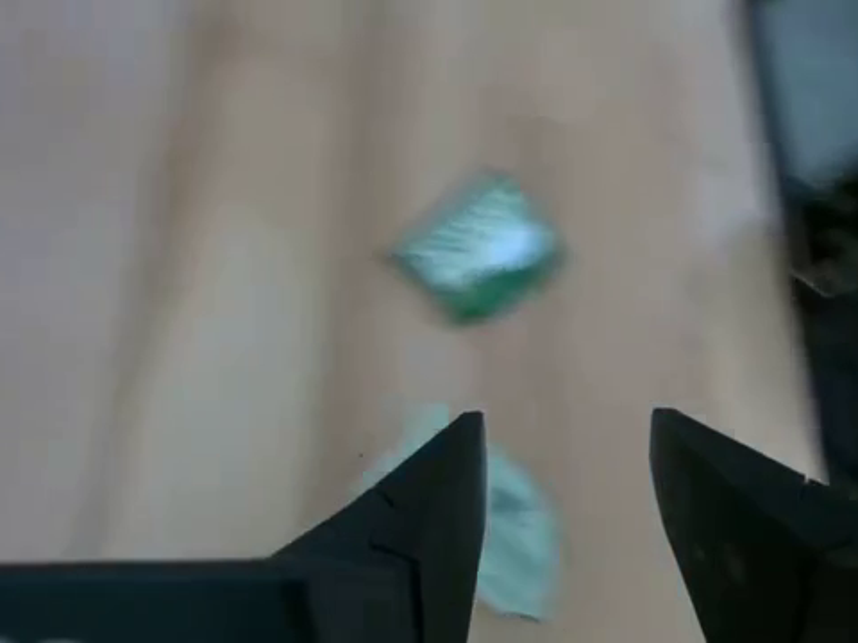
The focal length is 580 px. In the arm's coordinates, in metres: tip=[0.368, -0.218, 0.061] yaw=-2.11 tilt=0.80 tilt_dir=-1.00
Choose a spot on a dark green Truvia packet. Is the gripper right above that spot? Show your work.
Dark green Truvia packet: pixel (479, 256)
Spot straight below the gripper: (452, 466)
Offset right in the picture ≈ 0.006 m
Offset up in the picture ≈ 0.066 m
Picture right, in the arm's axes = (cos(yaw), sin(yaw)) = (cos(-2.11), sin(-2.11)) = (-0.513, -0.858)
Picture up, in the arm's axes = (-sin(yaw), cos(yaw)) = (0.858, -0.513)
Move = offset right * picture right + offset up * picture up = 0.006 * (-0.513, -0.858) + 0.066 * (0.858, -0.513) = (0.054, -0.039) m
New position = tip + move = (0.368, -0.218) + (0.054, -0.039) = (0.422, -0.257) m
Distance to move = sqrt(0.054^2 + (-0.039)^2) = 0.067 m
Lined up (within 0.02 m)? 0.067 >= 0.02, so no
